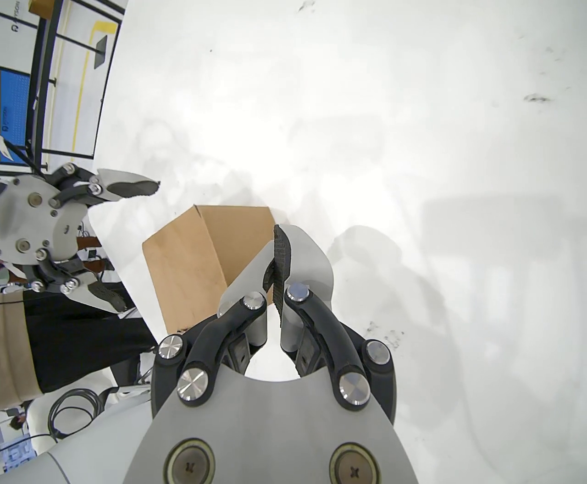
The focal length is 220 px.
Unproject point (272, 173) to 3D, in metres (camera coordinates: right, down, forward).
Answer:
(-0.010, -0.055, 0.198)

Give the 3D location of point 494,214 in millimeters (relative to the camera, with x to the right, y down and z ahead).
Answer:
(119, -12, 115)

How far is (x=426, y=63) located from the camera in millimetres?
125

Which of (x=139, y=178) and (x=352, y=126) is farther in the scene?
(x=139, y=178)

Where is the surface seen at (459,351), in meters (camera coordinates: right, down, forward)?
(0.111, 0.072, 0.129)

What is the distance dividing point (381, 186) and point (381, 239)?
37 millimetres

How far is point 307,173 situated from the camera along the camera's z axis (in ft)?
0.587

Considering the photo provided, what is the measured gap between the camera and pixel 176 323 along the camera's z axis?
16.5 centimetres

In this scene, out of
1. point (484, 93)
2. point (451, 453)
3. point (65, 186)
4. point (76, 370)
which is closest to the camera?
point (484, 93)

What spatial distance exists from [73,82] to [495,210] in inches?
145.47

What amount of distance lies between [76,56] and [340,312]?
368.0cm

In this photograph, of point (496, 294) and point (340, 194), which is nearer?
point (496, 294)

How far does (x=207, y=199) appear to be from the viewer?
252 millimetres

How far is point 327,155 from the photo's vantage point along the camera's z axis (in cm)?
16.7

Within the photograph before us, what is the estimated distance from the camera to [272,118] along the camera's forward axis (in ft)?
0.633

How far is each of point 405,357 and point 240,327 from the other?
0.134 m

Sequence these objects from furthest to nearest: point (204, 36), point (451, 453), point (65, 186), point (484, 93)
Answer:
point (204, 36), point (65, 186), point (451, 453), point (484, 93)

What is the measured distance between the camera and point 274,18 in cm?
18.1

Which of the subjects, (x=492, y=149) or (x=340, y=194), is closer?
(x=492, y=149)

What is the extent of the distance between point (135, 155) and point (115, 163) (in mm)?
80

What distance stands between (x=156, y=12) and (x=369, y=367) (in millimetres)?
465

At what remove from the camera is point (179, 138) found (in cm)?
27.2

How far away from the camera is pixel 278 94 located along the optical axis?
18.7 centimetres
